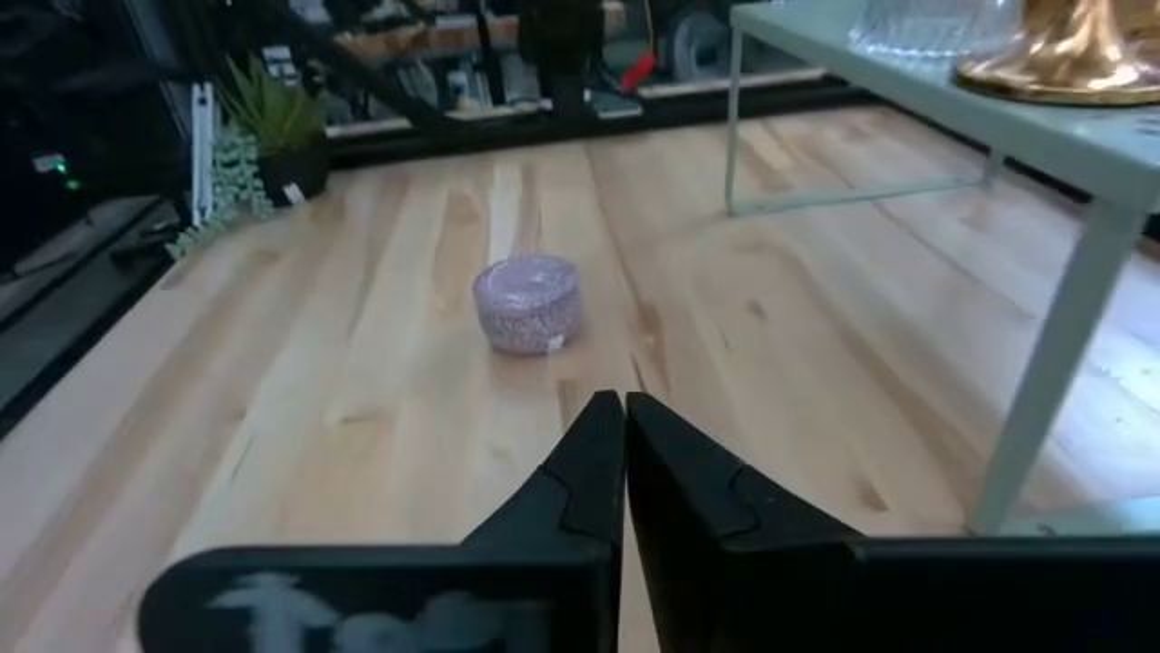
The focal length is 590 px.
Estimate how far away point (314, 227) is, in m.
0.541
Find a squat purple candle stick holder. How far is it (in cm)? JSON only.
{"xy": [528, 302], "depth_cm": 32.9}
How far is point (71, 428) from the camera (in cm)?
33.7
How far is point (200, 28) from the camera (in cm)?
56.2
